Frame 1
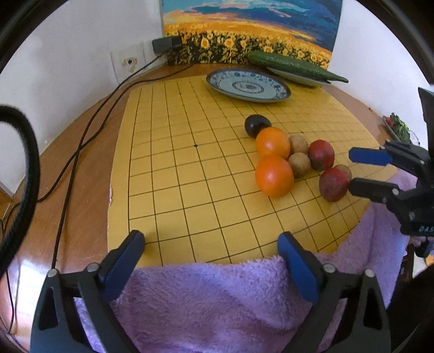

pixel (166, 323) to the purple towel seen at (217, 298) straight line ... 3.7 centimetres
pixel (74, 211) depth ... 12.8 centimetres
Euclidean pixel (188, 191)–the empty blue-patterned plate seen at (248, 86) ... 23.0 centimetres
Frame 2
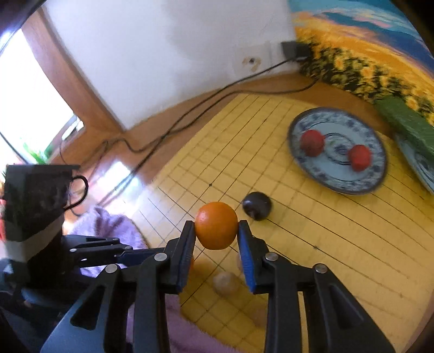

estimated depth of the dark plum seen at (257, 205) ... 14.8 centimetres
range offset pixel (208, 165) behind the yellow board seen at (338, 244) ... 10.4 centimetres
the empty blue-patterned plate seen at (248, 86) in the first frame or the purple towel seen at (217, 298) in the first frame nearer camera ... The purple towel
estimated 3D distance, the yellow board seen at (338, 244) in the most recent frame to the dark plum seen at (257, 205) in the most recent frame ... 9.5 centimetres
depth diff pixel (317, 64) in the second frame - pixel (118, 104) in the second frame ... -8.9 centimetres
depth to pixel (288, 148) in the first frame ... 13.8 centimetres
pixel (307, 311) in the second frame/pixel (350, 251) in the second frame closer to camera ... Pixel (307, 311) in the second frame
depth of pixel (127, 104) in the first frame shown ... 23.3 centimetres
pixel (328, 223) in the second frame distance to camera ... 13.7 centimetres
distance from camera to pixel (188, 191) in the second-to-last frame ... 13.9 centimetres
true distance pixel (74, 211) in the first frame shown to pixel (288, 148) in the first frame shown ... 22.2 centimetres
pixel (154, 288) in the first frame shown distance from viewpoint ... 8.8 centimetres
